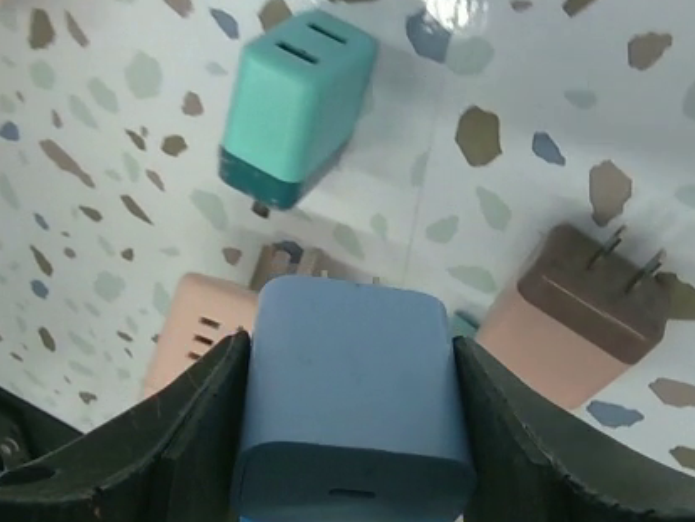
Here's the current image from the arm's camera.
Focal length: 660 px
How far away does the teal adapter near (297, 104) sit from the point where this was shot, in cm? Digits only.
17.3
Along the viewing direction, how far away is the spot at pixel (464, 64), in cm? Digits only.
18.8
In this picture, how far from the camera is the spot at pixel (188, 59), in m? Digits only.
0.232
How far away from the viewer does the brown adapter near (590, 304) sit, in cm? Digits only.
18.2
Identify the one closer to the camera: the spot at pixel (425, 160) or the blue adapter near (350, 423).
blue adapter near (350, 423)
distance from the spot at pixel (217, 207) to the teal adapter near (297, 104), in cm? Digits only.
10.5
